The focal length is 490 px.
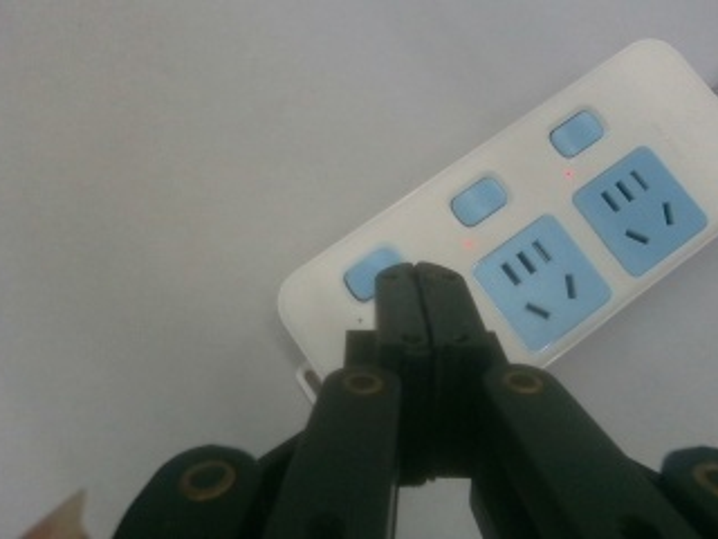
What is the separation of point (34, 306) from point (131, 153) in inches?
2.67

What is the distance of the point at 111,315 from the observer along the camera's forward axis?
0.599 feet

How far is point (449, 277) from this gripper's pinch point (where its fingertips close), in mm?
10

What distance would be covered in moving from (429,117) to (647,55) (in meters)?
0.080

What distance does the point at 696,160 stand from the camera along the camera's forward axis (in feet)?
0.526

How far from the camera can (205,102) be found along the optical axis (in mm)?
198

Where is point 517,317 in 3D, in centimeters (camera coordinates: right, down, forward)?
(5.0, 1.5, 15.2)

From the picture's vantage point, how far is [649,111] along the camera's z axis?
0.164 m

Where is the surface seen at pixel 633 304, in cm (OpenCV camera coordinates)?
(10.4, 1.3, 18.1)

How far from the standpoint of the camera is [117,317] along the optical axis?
18.2 centimetres

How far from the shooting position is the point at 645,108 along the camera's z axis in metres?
0.164

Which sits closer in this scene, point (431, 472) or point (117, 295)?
point (431, 472)

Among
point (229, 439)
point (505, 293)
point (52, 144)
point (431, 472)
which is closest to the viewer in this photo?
point (431, 472)

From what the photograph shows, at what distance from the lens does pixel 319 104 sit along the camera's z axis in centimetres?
19.7

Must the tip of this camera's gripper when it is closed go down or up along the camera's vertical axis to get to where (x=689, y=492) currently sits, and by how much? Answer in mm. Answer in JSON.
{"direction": "down", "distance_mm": 18}

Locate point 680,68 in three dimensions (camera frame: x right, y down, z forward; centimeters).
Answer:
(11.3, -7.1, 16.7)

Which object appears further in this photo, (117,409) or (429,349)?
(117,409)

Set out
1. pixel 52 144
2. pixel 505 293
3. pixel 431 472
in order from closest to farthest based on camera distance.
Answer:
pixel 431 472 → pixel 505 293 → pixel 52 144

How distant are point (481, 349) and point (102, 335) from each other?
6.04 inches

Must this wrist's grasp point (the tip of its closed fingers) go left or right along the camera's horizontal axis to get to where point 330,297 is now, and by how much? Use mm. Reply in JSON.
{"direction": "left", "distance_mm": 20}

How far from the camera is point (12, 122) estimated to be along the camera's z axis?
19.7 cm

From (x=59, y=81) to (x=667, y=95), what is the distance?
23.1 centimetres

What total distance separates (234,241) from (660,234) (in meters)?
0.149

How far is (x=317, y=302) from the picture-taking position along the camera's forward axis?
154 millimetres

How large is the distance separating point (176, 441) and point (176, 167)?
0.338 ft

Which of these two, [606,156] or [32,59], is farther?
[32,59]

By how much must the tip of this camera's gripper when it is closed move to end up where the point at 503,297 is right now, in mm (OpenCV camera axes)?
(34, 2, 41)
